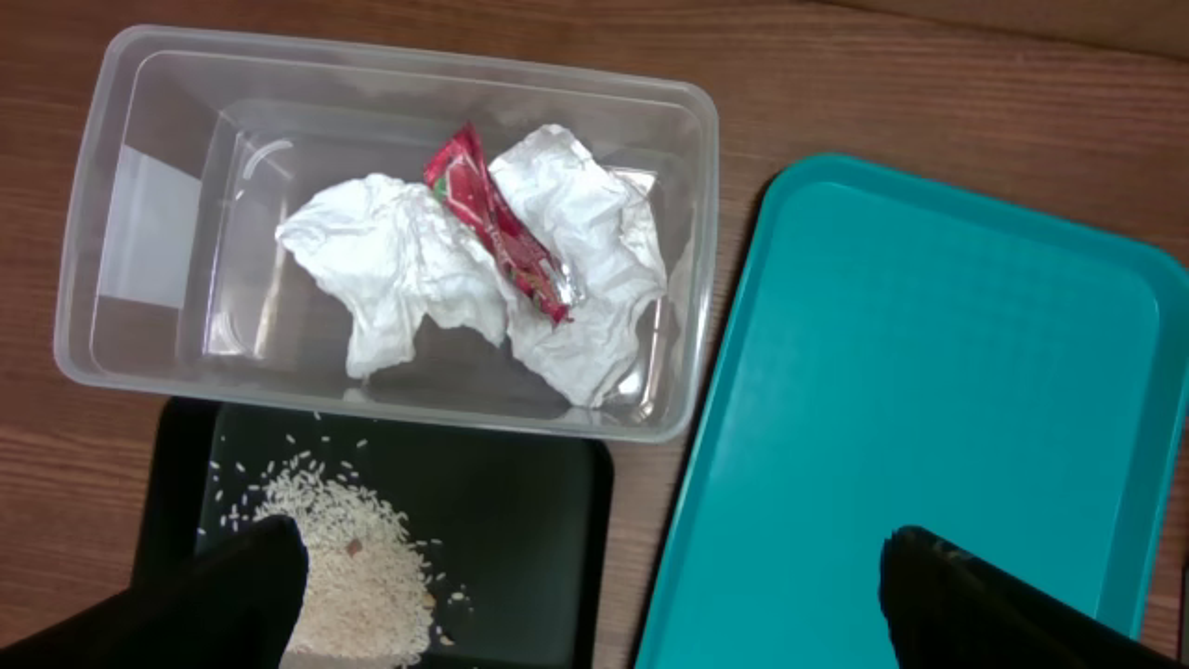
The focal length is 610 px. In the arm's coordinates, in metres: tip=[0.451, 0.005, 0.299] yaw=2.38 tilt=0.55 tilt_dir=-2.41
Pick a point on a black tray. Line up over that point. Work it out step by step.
Black tray: pixel (502, 493)
Spot straight below the gripper: (574, 441)
Error right in the image ≈ -0.046 m
Error up in the image ≈ -0.039 m
Image right, in the arm's axes = (cos(yaw), sin(yaw)) = (cos(2.38), sin(2.38)) = (-0.724, 0.690)
Image up, in the arm's axes = (-sin(yaw), cos(yaw)) = (-0.690, -0.724)
Move = error right × image right + error up × image up = -0.046 × (-0.724, 0.690) + (-0.039) × (-0.690, -0.724) = (0.060, -0.004) m
New position = tip + move = (0.451, 0.005) + (0.060, -0.004) = (0.511, 0.001) m
Distance to move = √(0.060² + (-0.004)²) = 0.060 m
Lined up before moving (within 0.02 m)? 0.060 ≥ 0.02, so no
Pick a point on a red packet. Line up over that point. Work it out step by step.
Red packet: pixel (456, 170)
Spot straight below the gripper: (574, 441)
Error right in the image ≈ -0.074 m
Error up in the image ≈ 0.160 m
Image right, in the arm's axes = (cos(yaw), sin(yaw)) = (cos(2.38), sin(2.38)) = (-0.724, 0.690)
Image up, in the arm's axes = (-sin(yaw), cos(yaw)) = (-0.690, -0.724)
Move = error right × image right + error up × image up = -0.074 × (-0.724, 0.690) + 0.160 × (-0.690, -0.724) = (-0.057, -0.167) m
New position = tip + move = (0.451, 0.005) + (-0.057, -0.167) = (0.394, -0.162) m
Distance to move = √((-0.057)² + (-0.167)²) = 0.176 m
Lined up before moving (within 0.02 m)? 0.176 ≥ 0.02, so no
